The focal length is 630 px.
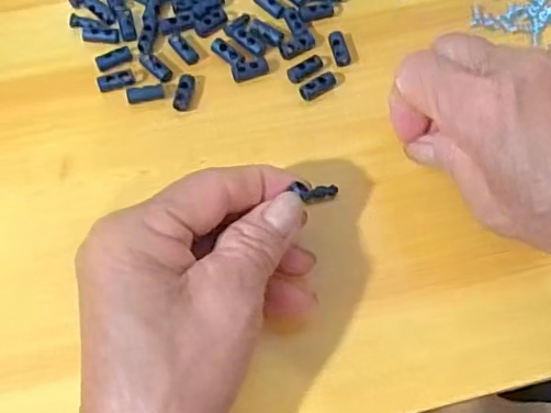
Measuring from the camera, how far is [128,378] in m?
0.193

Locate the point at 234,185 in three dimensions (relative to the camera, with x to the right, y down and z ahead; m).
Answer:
(-0.016, -0.008, 0.235)

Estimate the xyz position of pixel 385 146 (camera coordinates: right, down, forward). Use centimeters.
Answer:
(5.3, -2.9, 30.7)

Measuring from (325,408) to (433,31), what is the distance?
20.2 centimetres

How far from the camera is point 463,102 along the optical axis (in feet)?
0.776

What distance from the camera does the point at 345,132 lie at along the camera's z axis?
1.012 feet

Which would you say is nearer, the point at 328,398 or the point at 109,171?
the point at 328,398

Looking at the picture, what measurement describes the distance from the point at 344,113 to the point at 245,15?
75mm

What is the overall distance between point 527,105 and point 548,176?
0.026m

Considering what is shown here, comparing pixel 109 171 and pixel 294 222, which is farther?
pixel 109 171

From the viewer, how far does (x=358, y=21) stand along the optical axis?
13.22 inches

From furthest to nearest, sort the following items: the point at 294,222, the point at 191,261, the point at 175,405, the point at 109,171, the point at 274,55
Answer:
the point at 274,55 > the point at 109,171 > the point at 294,222 > the point at 191,261 > the point at 175,405

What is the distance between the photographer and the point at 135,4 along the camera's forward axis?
0.327 m

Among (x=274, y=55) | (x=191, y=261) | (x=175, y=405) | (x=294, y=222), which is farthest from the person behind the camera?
(x=274, y=55)

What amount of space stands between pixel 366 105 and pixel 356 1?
0.067 m

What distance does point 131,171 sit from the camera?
0.289 meters

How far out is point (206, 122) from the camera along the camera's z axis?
0.304 m

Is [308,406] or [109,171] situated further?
[109,171]

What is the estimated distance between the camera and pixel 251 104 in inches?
12.24

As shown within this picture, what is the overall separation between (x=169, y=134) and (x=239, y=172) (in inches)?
2.98

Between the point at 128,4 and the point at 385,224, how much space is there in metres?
0.175

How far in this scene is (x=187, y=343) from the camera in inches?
7.73

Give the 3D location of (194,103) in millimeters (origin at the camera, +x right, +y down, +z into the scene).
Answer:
(-40, -50, 308)
